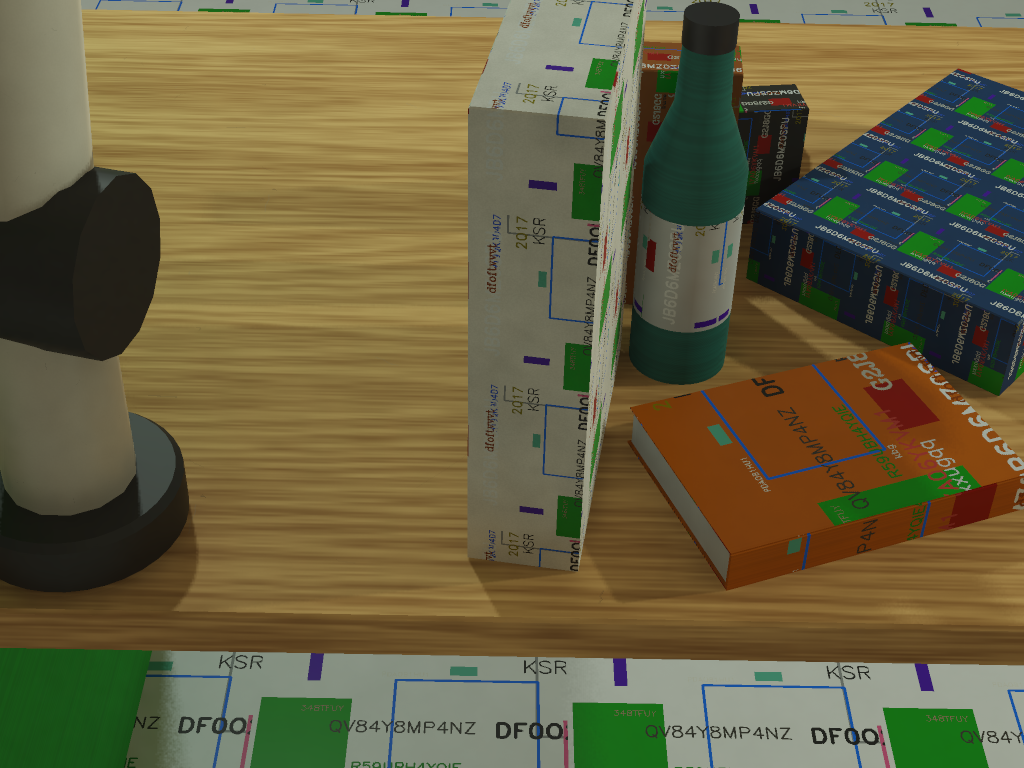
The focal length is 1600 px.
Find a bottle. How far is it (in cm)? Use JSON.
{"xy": [691, 211], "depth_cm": 90.2}
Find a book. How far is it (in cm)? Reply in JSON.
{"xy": [824, 463], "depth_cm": 88.5}
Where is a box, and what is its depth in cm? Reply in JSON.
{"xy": [915, 231], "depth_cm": 101.8}
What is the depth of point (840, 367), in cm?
95.3
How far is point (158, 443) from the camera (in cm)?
87.5
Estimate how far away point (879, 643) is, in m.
0.834
